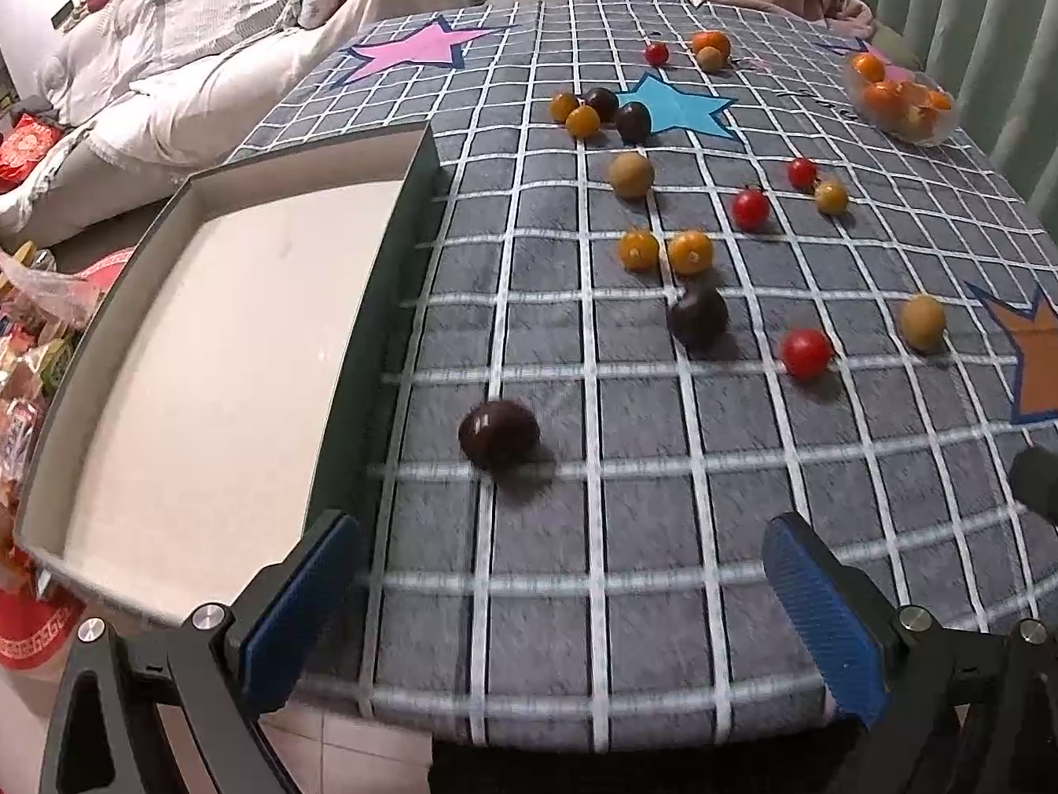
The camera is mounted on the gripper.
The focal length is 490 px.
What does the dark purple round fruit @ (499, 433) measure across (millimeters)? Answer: 27 mm
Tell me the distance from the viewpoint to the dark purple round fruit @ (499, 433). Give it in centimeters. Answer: 16.6 cm
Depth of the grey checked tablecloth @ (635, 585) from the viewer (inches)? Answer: 6.0 in
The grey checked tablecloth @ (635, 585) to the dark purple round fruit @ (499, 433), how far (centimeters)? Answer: 7.0 cm
